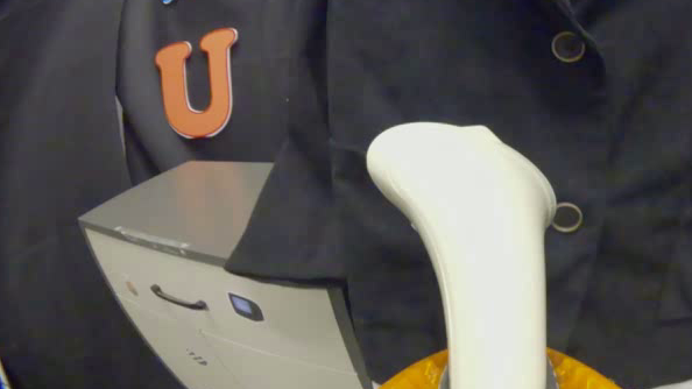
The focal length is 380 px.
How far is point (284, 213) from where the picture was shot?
341 mm

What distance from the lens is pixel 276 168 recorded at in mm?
377

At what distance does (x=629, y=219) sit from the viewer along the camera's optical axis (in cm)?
19.1

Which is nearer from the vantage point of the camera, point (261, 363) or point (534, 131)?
point (534, 131)

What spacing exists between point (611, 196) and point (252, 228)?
0.292 metres

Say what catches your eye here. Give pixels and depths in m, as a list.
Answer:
- black jacket (471, 34): 0.207 m
- garment steamer (481, 302): 0.104 m
- grey cabinet (213, 302): 0.412 m

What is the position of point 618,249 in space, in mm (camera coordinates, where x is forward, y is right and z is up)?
(200, 178, -44)

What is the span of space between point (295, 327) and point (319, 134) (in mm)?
223

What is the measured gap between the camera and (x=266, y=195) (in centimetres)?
35.8

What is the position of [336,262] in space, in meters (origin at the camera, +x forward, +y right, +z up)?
(0.303, -0.010, -0.062)

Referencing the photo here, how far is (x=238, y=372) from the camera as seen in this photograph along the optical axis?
0.488 m

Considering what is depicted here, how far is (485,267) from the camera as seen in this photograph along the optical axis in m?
0.108

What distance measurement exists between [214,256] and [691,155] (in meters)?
0.426

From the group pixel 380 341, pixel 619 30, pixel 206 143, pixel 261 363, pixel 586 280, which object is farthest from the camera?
pixel 206 143

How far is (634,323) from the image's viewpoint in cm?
20.5

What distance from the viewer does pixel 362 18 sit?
239 millimetres

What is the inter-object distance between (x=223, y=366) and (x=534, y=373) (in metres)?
0.537

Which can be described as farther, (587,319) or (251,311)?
(251,311)
